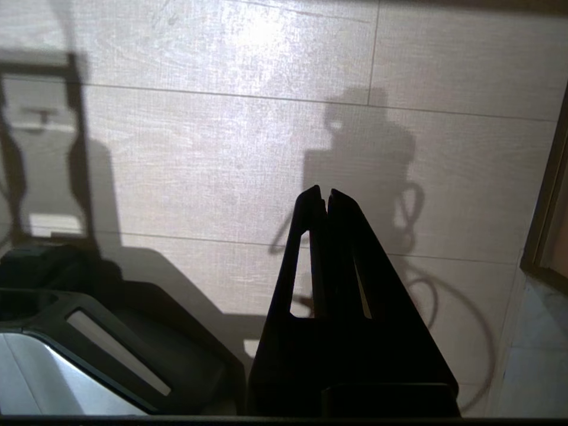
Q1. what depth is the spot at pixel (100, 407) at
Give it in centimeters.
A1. ~32.5 centimeters

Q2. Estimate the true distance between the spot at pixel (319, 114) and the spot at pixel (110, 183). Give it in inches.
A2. ~11.7 inches

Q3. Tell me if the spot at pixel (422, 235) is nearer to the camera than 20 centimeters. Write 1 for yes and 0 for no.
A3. 0

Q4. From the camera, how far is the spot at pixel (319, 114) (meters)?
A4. ~0.497 meters

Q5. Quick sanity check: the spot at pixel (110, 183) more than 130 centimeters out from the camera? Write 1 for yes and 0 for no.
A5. 0

